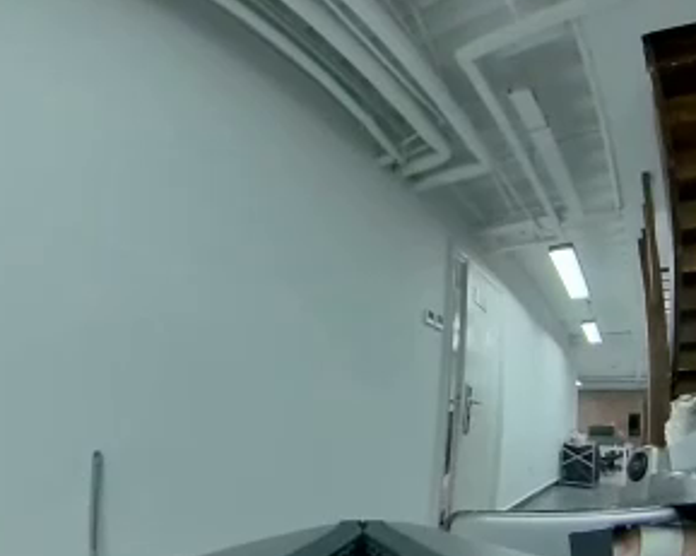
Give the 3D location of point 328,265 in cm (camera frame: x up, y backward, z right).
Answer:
(5.2, -150.3, -7.9)

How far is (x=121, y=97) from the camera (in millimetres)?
964

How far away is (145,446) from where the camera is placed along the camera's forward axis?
832 mm

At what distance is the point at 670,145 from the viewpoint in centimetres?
131.6

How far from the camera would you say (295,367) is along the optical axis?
4.177 feet

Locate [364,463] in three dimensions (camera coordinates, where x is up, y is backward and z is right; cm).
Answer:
(-80.7, -144.2, 7.2)

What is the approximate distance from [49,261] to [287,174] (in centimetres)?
89.3

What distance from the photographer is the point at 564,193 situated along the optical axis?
204.6cm

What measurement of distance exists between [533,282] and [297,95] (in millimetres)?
3070

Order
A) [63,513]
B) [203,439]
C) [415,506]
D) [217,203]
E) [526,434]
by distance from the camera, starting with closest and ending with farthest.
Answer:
1. [63,513]
2. [203,439]
3. [217,203]
4. [415,506]
5. [526,434]

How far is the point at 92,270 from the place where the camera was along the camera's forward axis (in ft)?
2.749

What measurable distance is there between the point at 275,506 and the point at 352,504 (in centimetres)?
42.1

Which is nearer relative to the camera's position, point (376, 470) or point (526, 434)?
point (376, 470)

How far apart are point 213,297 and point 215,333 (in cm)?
11.2

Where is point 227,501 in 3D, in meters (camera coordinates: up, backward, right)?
(-0.681, -0.953, -0.383)

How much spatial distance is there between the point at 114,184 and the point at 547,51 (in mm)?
1797

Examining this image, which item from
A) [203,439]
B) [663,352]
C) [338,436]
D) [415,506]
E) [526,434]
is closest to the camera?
[203,439]

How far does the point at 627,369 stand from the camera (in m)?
3.781

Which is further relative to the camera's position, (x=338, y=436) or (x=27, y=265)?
(x=338, y=436)

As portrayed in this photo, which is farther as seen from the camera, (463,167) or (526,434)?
(526,434)

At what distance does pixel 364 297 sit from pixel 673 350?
2051 mm

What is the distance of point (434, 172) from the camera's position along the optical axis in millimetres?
2009

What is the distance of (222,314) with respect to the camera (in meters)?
1.102
